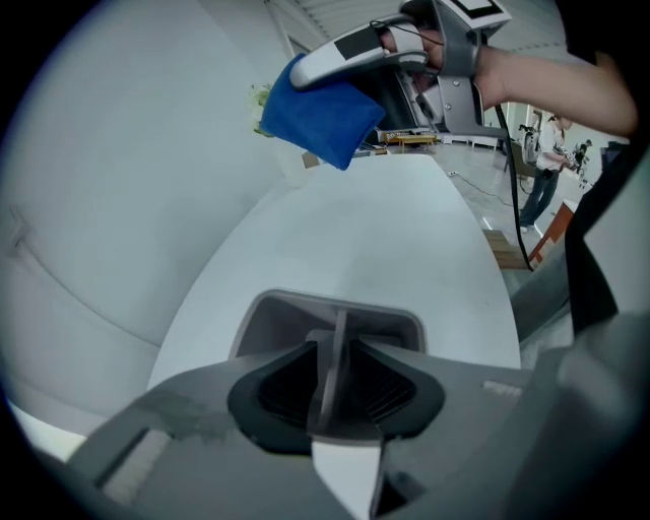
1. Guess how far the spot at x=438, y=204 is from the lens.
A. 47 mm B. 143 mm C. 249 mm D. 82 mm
C
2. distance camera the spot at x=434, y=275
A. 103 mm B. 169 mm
B
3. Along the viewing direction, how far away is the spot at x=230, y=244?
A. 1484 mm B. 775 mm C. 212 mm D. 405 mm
D
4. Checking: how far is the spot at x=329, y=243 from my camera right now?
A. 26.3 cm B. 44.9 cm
A
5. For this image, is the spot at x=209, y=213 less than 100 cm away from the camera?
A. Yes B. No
A
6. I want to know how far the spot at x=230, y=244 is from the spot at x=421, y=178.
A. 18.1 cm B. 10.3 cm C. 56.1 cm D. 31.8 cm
C
